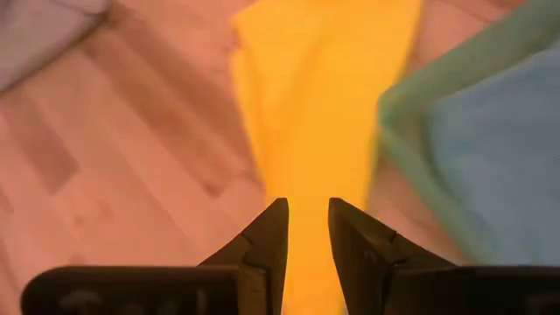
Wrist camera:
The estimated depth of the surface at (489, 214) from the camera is 208 millimetres.
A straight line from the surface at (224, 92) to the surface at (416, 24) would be 194 millimetres long.
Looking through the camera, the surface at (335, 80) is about 255 millimetres away.
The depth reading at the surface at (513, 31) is 245 millimetres.
